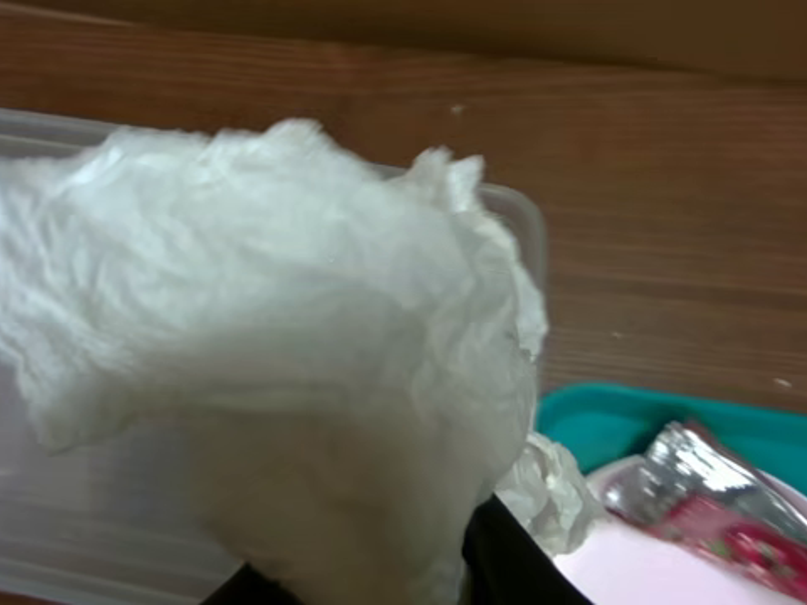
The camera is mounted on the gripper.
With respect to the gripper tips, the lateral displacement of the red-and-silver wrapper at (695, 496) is 15.0cm right.
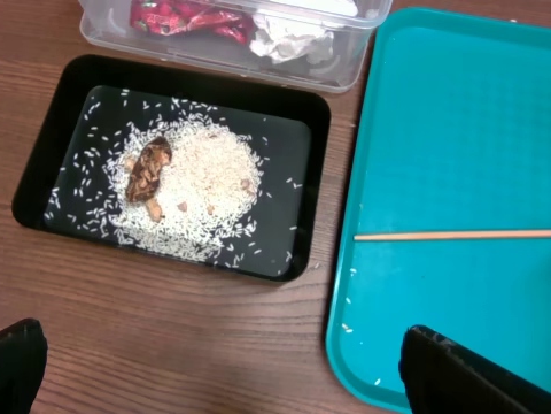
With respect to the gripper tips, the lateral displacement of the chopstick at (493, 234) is 25.5cm right.
